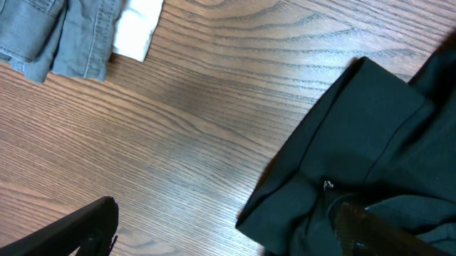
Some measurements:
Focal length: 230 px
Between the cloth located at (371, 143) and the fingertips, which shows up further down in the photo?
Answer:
In the photo, the fingertips appear further down.
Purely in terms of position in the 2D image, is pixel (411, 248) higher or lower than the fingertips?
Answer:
Pixel (411, 248) is lower in the 2D image.
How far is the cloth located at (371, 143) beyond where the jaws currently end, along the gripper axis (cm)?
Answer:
The forward offset of the cloth located at (371, 143) from the gripper's fingertips along the gripper's axis is 10.8 centimetres.
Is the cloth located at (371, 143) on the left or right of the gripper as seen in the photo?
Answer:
To bring the tool in line with the cloth located at (371, 143), nudge it right.
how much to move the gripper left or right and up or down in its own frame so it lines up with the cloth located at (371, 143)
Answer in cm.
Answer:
To center the cloth located at (371, 143) on the tool axis, the gripper moves 12.7 centimetres right and 3.0 centimetres down.
